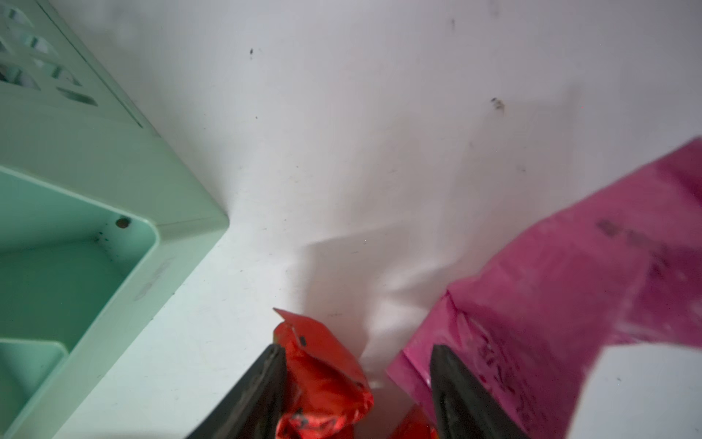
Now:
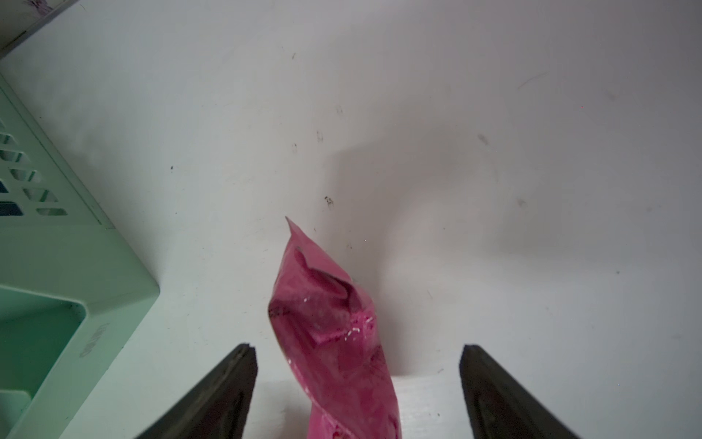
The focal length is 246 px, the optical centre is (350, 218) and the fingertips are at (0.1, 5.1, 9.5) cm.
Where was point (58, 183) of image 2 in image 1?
[74, 62]
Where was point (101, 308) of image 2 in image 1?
[171, 234]
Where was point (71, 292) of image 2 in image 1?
[136, 206]
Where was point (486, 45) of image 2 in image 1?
out of view
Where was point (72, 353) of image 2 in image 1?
[127, 295]
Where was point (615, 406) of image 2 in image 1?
out of view
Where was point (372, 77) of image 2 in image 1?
out of view
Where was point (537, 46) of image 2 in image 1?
out of view
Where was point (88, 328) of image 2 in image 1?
[152, 261]
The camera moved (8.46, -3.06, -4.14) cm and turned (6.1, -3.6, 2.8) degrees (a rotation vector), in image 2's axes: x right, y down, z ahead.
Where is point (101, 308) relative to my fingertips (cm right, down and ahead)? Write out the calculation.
In image 1: (171, 234)
Lens distortion: small
With the camera's turn undone = (171, 234) rotated by (-6.1, 3.6, -2.8) degrees = (193, 268)
Parallax in x = 193 - 101 = 92 px
Pixels from centre = 193 - 350 = -157 px
Depth = (focal length * move right - pixels from centre * move ahead) / parallax = (246 * 8.46 - (-157) * (-4.14)) / 92 = (2081.16 - 649.98) / 92 = 1431.18 / 92 = 15.6 cm
Right of the camera: about -15.8 cm
Down from the camera: about 5.3 cm
Offset = (right, down, depth) - fingertips = (-15.8, 5.3, 15.6) - (0.1, 5.1, 9.5) = (-15.9, 0.2, 6.1) cm
Is that point where the fingertips would close? no
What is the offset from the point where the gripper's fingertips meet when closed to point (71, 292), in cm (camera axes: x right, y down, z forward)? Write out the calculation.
In image 1: (136, 206)
Lens distortion: small
With the camera's turn undone = (136, 206) rotated by (-6.1, 3.6, -2.8) degrees = (162, 242)
Parallax in x = 162 - 71 = 91 px
Pixels from centre = 162 - 350 = -188 px
Depth = (focal length * move right - pixels from centre * move ahead) / parallax = (246 * 8.46 - (-188) * (-4.14)) / 91 = (2081.16 - 778.32) / 91 = 1302.84 / 91 = 14.3 cm
Right of the camera: about -16.3 cm
Down from the camera: about 4.0 cm
Offset = (right, down, depth) - fingertips = (-16.3, 4.0, 14.3) - (0.1, 5.1, 9.5) = (-16.4, -1.1, 4.8) cm
Is that point where the fingertips would close? no
